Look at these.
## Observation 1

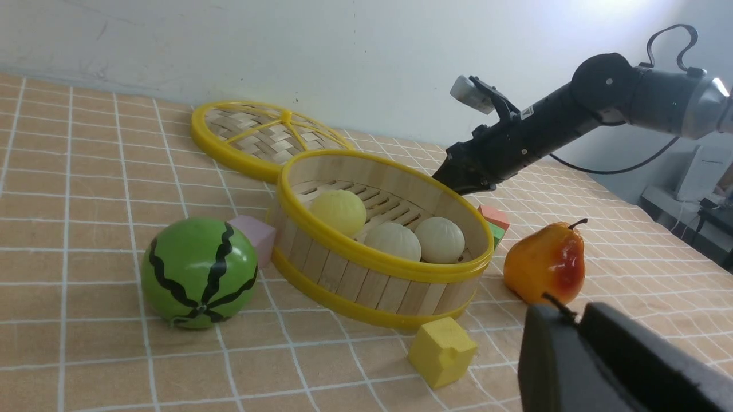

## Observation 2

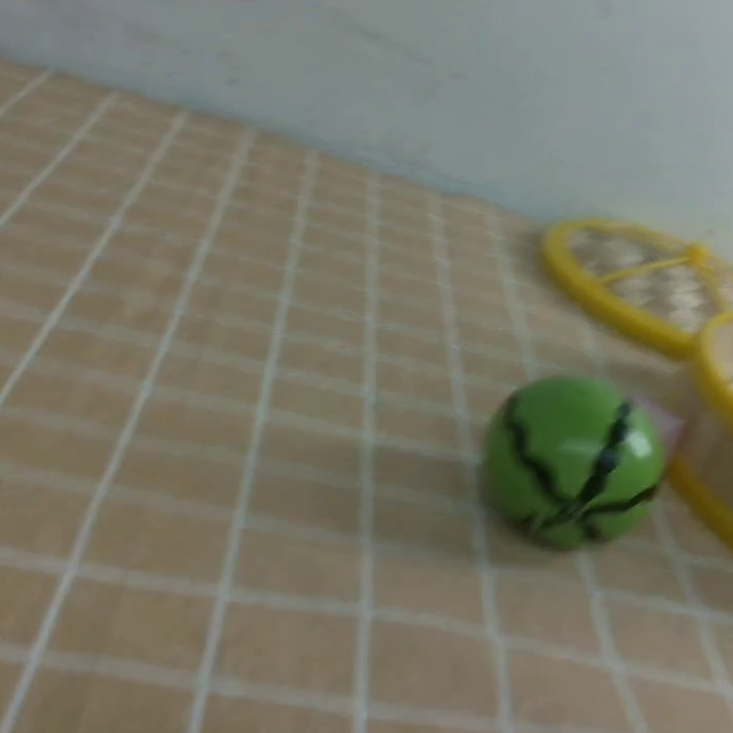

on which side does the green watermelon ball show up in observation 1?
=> left
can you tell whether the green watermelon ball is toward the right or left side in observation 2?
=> right
